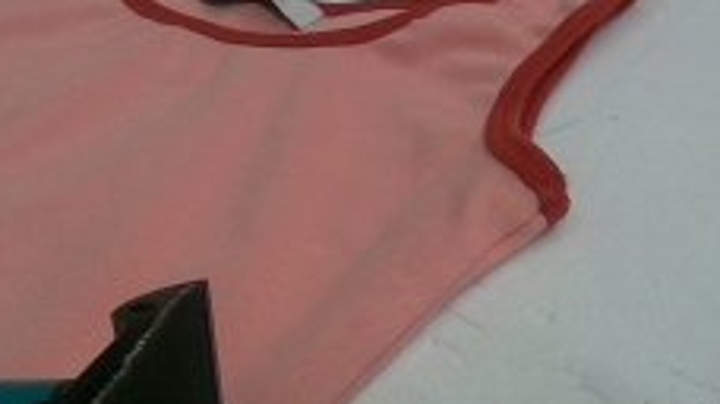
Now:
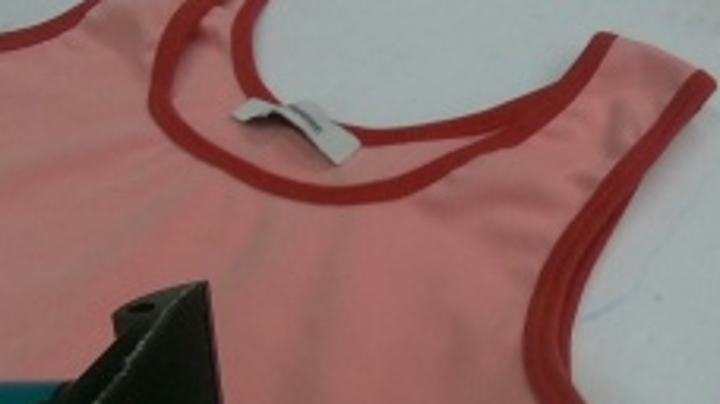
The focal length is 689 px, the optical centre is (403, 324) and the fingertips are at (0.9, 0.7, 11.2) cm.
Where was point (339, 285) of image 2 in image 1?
[300, 103]
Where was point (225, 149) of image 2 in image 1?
[187, 15]
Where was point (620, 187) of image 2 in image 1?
[573, 33]
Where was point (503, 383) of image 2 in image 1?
[466, 164]
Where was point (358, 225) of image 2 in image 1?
[318, 62]
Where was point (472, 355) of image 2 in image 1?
[434, 149]
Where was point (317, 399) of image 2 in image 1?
[278, 182]
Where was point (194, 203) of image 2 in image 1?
[154, 53]
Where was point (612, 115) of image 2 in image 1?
out of view
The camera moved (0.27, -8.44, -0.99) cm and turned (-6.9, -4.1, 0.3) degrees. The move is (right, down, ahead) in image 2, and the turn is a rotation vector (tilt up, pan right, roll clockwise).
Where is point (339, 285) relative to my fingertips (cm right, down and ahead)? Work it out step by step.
Same point in image 1: (300, 103)
Lens distortion: small
With the camera's turn undone = (300, 103) rotated by (6.9, 4.1, -0.3) degrees = (345, 10)
Parallax in y = 10 - 285 = -275 px
Pixels from centre = 10 - 324 = -314 px
Depth = (focal length * move down - pixels from centre * move ahead) / parallax = (689 * (-8.44) - (-314) * (-0.99)) / (-275) = (-5815.16 - 310.86) / (-275) = -6126.02 / (-275) = 22.3 cm
Right of the camera = (x - centre x) * depth / focal length = (339 - 403) * 22.3 / 689 = -2.1 cm
Down from the camera = (y - centre y) * depth / focal length = (285 - 324) * 22.3 / 689 = -1.3 cm
From the fingertips = (right, down, depth) - fingertips = (-2.1, -1.3, 22.3) - (0.9, 0.7, 11.2) = (-3.0, -2.0, 11.1) cm
Between the fingers? no
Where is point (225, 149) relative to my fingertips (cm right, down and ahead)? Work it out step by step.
Same point in image 1: (187, 15)
Lens distortion: small
With the camera's turn undone = (187, 15) rotated by (6.9, 4.1, -0.3) degrees = (226, -82)
Parallax in y = -82 - 149 = -231 px
Pixels from centre = -82 - 324 = -406 px
Depth = (focal length * move down - pixels from centre * move ahead) / parallax = (689 * (-8.44) - (-406) * (-0.99)) / (-231) = (-5815.16 - 401.94) / (-231) = -6217.1 / (-231) = 26.9 cm
Right of the camera = (x - centre x) * depth / focal length = (225 - 403) * 26.9 / 689 = -6.9 cm
Down from the camera = (y - centre y) * depth / focal length = (149 - 324) * 26.9 / 689 = -6.8 cm
From the fingertips = (right, down, depth) - fingertips = (-6.9, -6.8, 26.9) - (0.9, 0.7, 11.2) = (-7.8, -7.5, 15.7) cm
Between the fingers? no
